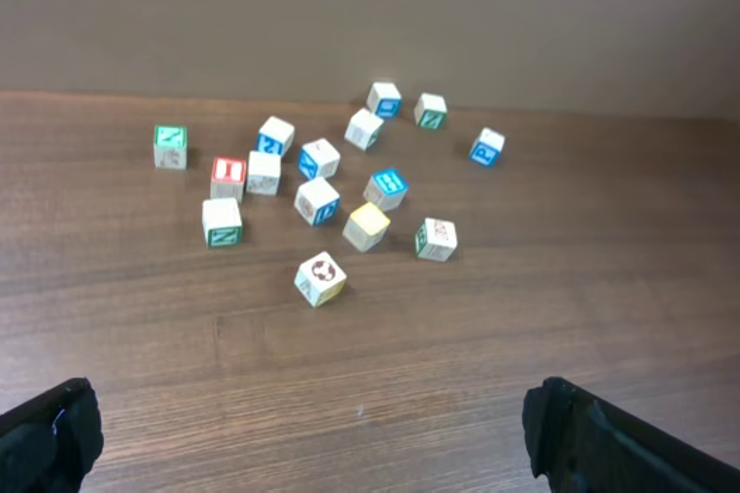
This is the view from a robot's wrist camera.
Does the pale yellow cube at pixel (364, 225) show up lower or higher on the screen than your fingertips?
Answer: Higher
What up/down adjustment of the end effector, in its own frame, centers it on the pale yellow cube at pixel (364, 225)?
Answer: 10.2 centimeters down
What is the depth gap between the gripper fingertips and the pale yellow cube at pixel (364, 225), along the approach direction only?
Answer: 31.9 centimeters
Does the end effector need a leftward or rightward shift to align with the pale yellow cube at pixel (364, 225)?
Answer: Right
